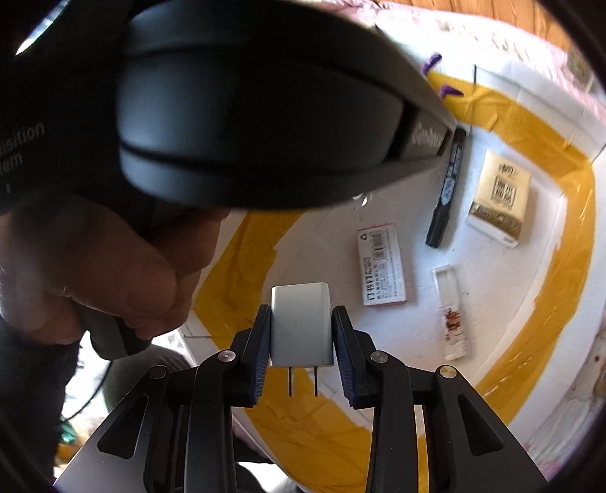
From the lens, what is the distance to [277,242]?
0.23 metres

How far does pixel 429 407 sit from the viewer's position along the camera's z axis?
0.183ft

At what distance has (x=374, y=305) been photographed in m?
0.19

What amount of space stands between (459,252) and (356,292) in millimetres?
98

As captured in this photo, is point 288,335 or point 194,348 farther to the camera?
point 194,348

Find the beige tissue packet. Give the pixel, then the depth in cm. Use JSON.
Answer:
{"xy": [499, 197], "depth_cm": 13.3}

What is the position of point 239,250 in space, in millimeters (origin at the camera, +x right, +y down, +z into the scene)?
(-50, 0, 185)

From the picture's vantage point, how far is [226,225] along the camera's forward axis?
6.39 inches

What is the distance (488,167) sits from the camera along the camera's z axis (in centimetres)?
14.0

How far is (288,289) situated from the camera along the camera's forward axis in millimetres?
109

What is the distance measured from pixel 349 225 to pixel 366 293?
6.8 cm

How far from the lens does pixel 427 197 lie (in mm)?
184

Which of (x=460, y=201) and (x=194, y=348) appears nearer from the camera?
(x=194, y=348)

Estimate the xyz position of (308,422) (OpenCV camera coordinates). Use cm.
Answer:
(0.5, 12.0, 13.2)

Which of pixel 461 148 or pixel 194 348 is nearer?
pixel 194 348

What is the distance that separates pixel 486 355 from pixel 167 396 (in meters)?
0.21

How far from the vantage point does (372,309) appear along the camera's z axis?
191 millimetres
